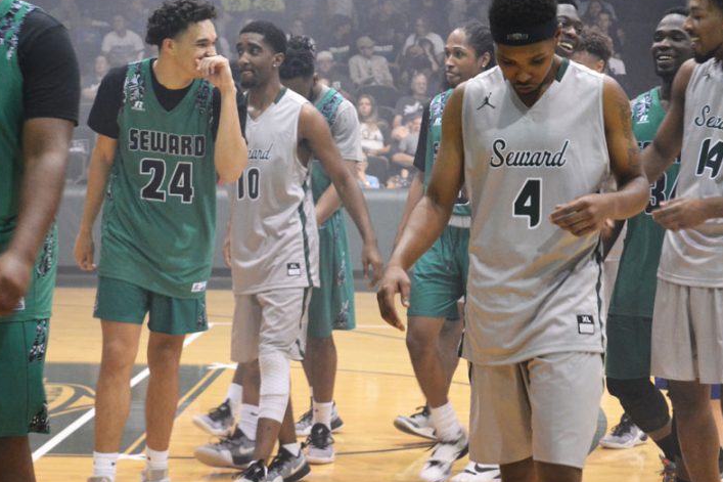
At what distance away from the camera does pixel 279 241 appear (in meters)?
5.66

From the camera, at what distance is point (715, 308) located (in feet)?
14.2

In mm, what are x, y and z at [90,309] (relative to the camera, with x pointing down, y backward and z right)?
(662, -11509, -2617)

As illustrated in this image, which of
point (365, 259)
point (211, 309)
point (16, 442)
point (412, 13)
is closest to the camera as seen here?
point (16, 442)

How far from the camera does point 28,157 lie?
10.2ft

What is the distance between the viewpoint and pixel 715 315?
4338 millimetres

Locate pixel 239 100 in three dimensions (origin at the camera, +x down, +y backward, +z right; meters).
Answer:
(-0.60, -5.10, -0.52)

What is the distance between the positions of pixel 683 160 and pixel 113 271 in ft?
7.72

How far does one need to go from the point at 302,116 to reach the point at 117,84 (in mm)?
976

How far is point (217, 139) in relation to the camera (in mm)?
4939

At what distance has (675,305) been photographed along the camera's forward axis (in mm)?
4440

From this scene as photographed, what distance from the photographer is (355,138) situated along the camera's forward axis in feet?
22.2

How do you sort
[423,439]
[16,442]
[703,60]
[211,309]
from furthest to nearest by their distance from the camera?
[211,309] > [423,439] > [703,60] > [16,442]

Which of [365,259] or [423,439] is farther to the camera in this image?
[423,439]

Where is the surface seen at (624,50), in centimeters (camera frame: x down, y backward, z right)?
(-272, -1718, 375)

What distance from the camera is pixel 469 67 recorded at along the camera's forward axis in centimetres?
595

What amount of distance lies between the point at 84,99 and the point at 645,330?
12.7 metres

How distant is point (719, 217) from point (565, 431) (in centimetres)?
114

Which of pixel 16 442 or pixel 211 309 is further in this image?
pixel 211 309

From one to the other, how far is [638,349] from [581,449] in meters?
1.72

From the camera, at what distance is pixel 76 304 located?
1179 centimetres

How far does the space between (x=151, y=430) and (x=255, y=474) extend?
483mm

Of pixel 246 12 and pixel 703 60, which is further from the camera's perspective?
pixel 246 12
